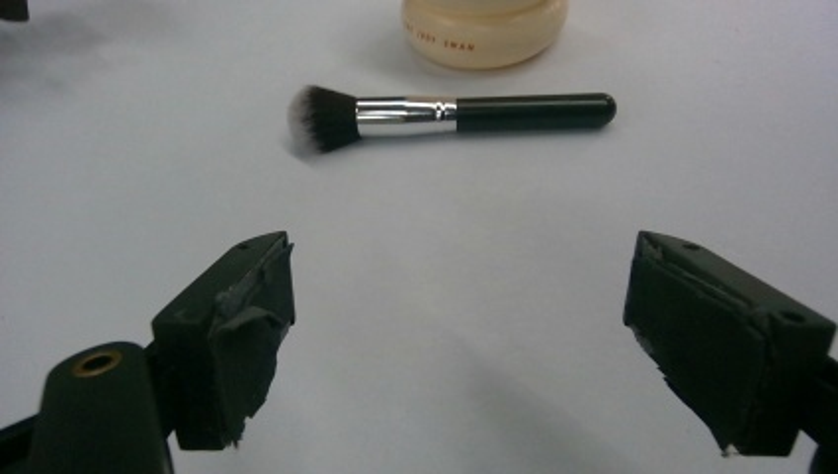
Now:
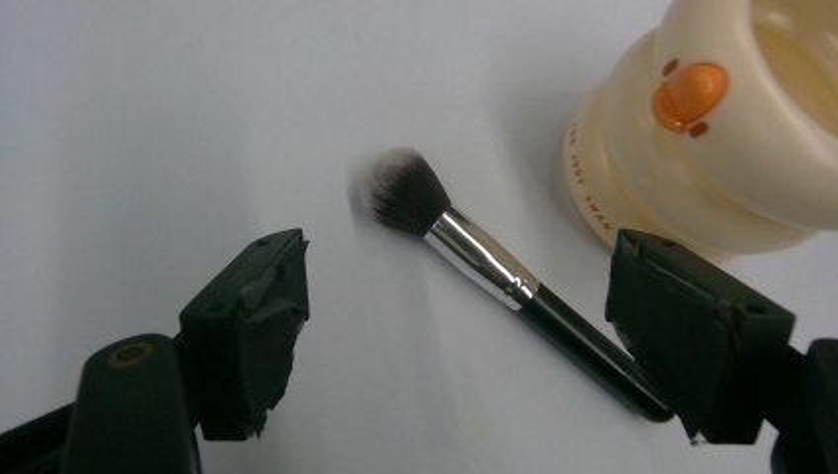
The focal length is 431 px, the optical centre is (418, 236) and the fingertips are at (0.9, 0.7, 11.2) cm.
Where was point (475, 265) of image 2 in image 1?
[404, 119]
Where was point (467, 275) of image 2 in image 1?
[405, 134]
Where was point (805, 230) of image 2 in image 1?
out of view
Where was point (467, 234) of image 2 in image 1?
[381, 103]
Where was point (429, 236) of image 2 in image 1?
[360, 128]
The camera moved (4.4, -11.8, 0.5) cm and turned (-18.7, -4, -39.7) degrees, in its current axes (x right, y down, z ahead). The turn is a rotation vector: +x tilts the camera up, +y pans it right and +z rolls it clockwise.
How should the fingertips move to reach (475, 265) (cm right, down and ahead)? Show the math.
Same point in image 1: (404, 119)
Lens distortion: small
Without the rotation = (404, 119) rotated by (18.7, 4, 39.7) degrees = (575, -9)
Parallax in y = -9 - 265 = -274 px
Pixels from centre = -9 - 236 = -245 px
Depth = (focal length · move down - pixels from centre · move ahead) / parallax = (431 · (-11.8) - (-245) · 0.5) / (-274) = (-5085.8 - (-122.5)) / (-274) = -4963.3 / (-274) = 18.1 cm
Right of the camera = (x - centre x) · depth / focal length = (475 - 418) · 18.1 / 431 = 2.4 cm
Down from the camera = (y - centre y) · depth / focal length = (265 - 236) · 18.1 / 431 = 1.2 cm
From the fingertips = (right, down, depth) - fingertips = (2.4, 1.2, 18.1) - (0.9, 0.7, 11.2) = (1.5, 0.5, 6.9) cm
Between the fingers? no
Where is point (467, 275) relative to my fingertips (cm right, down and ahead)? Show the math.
Same point in image 1: (405, 134)
Lens distortion: small
Without the rotation = (405, 134) rotated by (18.7, 4, 39.7) degrees = (563, 7)
Parallax in y = 7 - 275 = -268 px
Pixels from centre = 7 - 236 = -229 px
Depth = (focal length · move down - pixels from centre · move ahead) / parallax = (431 · (-11.8) - (-229) · 0.5) / (-268) = (-5085.8 - (-114.5)) / (-268) = -4971.3 / (-268) = 18.5 cm
Right of the camera = (x - centre x) · depth / focal length = (467 - 418) · 18.5 / 431 = 2.1 cm
Down from the camera = (y - centre y) · depth / focal length = (275 - 236) · 18.5 / 431 = 1.7 cm
From the fingertips = (right, down, depth) - fingertips = (2.1, 1.7, 18.5) - (0.9, 0.7, 11.2) = (1.2, 1.0, 7.3) cm
Between the fingers? no
